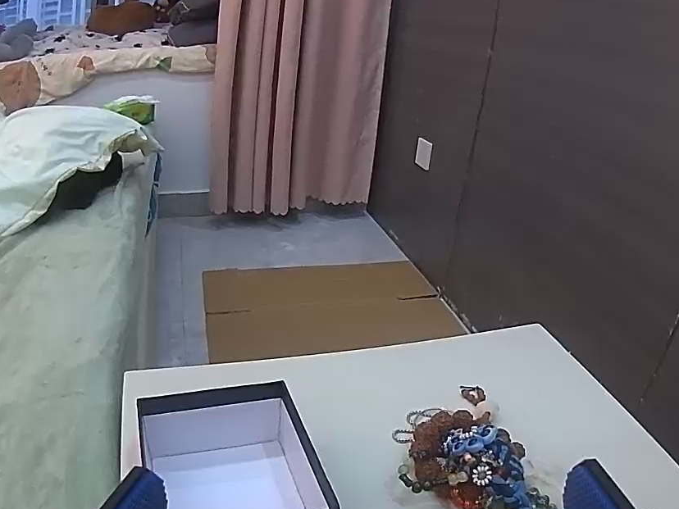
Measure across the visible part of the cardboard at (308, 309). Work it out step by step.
Physical size ≈ 69.7 cm
Edges: (206, 317), (441, 299)
Apparent size = √((441 − 206)² + (317 − 299)²) = 236 px
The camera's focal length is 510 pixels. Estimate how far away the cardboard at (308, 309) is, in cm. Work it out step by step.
Depth = focal length × physical size / apparent size = 510 × 69.7 / 236 = 150.6 cm
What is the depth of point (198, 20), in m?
1.57
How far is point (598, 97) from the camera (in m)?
0.85
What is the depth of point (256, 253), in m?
1.67
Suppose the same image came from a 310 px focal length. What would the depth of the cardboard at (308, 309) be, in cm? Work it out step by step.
Depth = focal length × physical size / apparent size = 310 × 69.7 / 236 = 91.6 cm
